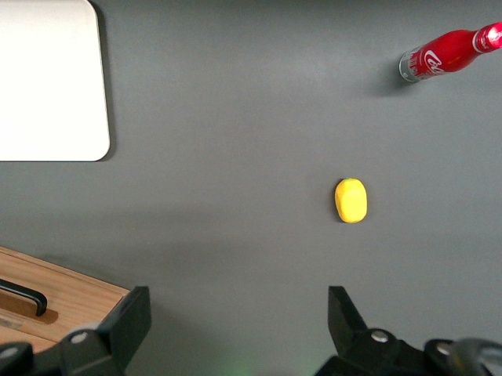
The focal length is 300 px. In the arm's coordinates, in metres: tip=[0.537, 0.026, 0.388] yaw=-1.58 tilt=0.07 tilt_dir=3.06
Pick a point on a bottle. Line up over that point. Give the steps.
Bottle: at (452, 51)
Going straight down, the gripper lands at: (251, 174)
Error right in the image ≈ 0.260 m
Error up in the image ≈ 0.171 m
Image right, in the arm's axes = (cos(yaw), sin(yaw)) = (cos(-1.58), sin(-1.58)) = (-0.009, -1.000)
Image up, in the arm's axes = (-sin(yaw), cos(yaw)) = (1.000, -0.009)
Move = error right × image right + error up × image up = 0.260 × (-0.009, -1.000) + 0.171 × (1.000, -0.009) = (0.169, -0.262) m
Target = tip + move = (0.537, 0.026) + (0.169, -0.262) = (0.706, -0.236) m
Distance to move = √(0.169² + (-0.262)²) = 0.312 m
Lined up already (within 0.02 m)? 0.312 ≥ 0.02, so no
